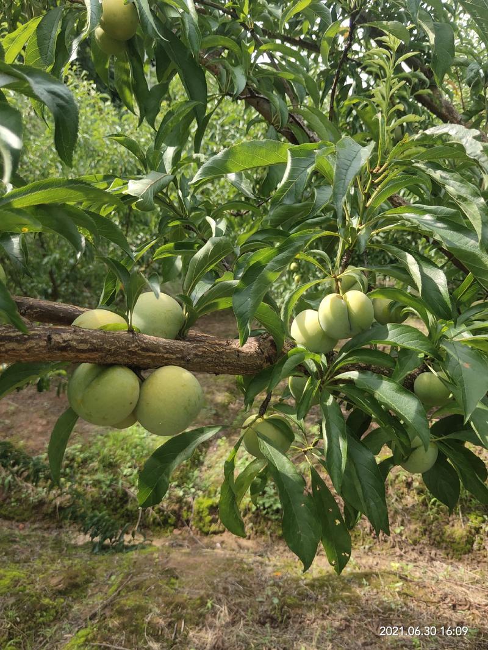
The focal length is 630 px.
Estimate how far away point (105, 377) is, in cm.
40.4
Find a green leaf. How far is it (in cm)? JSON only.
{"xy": [293, 505], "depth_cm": 45.4}
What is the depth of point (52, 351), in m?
0.362
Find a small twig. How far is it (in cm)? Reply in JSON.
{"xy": [341, 62], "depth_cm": 65.1}
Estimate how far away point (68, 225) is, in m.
0.361
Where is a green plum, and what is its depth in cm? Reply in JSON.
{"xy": [103, 393], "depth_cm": 40.2}
